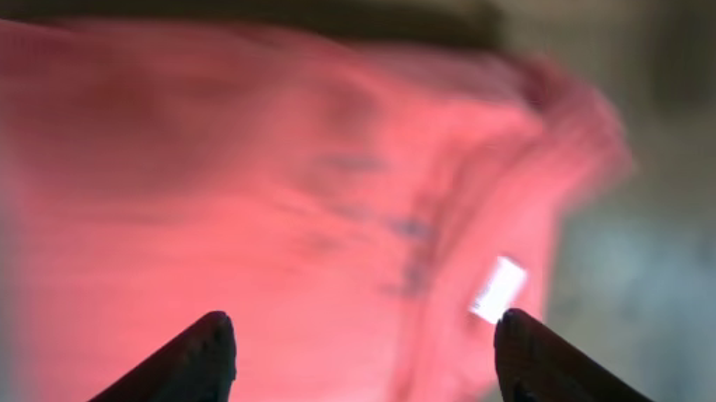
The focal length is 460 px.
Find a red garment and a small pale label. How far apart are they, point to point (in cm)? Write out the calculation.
Red garment: at (293, 179), depth ≈ 20.6 cm
Small pale label: at (505, 285), depth ≈ 22.8 cm
Gap across the image ≈ 11.5 cm
Depth gap = 22.8 − 20.6 = 2.2 cm
Straight-line distance = √(gap across the image² + depth gap²) = √(11.5² + 2.2²) = 11.7 cm
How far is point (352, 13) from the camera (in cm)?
20.9
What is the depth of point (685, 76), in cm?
32.7
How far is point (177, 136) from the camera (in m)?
0.185
